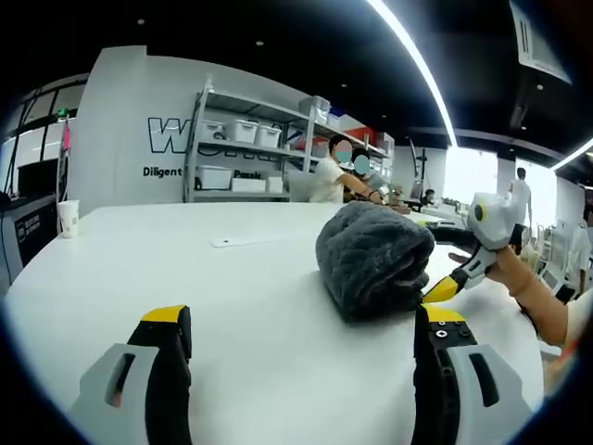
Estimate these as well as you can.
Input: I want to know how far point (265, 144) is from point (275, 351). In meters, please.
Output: 2.29 m
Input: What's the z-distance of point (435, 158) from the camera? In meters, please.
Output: 4.71 m
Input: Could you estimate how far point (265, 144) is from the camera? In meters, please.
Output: 2.15 m
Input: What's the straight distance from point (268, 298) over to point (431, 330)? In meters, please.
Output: 0.19 m
